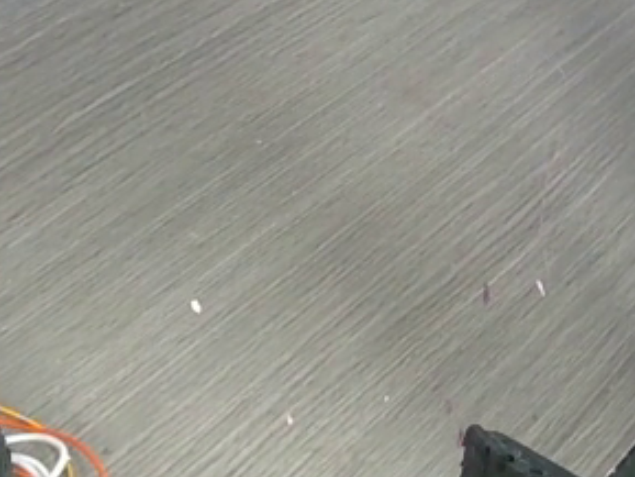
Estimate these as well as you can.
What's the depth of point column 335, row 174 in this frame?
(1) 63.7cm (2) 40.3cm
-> (2) 40.3cm
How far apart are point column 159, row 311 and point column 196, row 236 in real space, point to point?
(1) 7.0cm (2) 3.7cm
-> (2) 3.7cm
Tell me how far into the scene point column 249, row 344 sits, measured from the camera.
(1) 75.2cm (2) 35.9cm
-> (2) 35.9cm
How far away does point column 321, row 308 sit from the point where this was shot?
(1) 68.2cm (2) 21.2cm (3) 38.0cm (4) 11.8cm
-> (3) 38.0cm
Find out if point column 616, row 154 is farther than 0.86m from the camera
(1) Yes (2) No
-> (2) No
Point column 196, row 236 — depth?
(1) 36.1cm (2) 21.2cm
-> (1) 36.1cm
